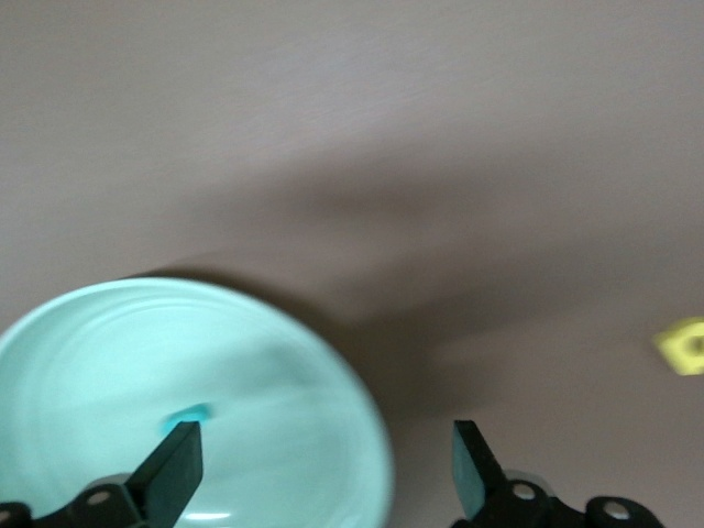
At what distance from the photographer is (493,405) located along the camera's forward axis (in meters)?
0.216

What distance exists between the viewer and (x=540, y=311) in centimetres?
20.2

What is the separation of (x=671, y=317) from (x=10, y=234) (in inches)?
12.29

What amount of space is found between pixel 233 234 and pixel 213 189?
0.021 metres

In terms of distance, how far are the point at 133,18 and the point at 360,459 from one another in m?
0.216

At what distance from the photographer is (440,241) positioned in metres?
0.193

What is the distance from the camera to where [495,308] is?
0.202m

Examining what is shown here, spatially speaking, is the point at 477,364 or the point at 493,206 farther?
the point at 477,364

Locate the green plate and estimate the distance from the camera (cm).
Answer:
(100,352), 20.0 cm

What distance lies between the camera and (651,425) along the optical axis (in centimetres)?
21.8

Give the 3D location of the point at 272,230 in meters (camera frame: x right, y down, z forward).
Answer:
(-0.037, -0.017, 0.192)

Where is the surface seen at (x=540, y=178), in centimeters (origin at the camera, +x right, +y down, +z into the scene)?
(8.1, -3.9, 18.5)

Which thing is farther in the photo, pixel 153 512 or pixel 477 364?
pixel 477 364

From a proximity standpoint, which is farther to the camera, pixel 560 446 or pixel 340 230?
pixel 560 446

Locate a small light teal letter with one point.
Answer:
(188, 416)

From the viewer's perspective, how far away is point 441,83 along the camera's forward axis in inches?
6.86

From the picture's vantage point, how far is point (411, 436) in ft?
0.727

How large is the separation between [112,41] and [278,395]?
6.67 inches

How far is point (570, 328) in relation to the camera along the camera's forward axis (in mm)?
204
